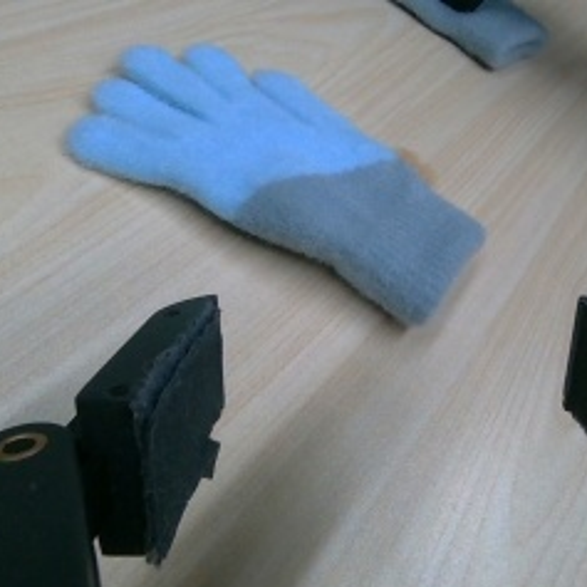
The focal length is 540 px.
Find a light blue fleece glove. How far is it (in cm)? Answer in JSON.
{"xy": [204, 130], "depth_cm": 17.5}
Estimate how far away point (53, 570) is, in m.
0.047
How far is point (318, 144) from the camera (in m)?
0.187
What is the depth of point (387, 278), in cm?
15.9
